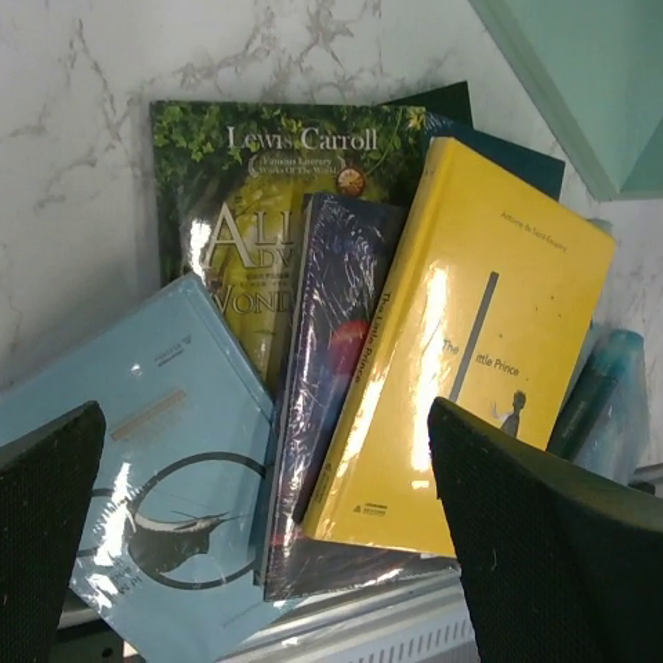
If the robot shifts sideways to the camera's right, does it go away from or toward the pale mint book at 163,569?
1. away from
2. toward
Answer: 1
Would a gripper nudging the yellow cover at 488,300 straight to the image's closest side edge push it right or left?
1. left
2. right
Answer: 2
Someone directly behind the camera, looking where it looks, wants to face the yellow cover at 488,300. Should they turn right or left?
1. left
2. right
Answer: 2
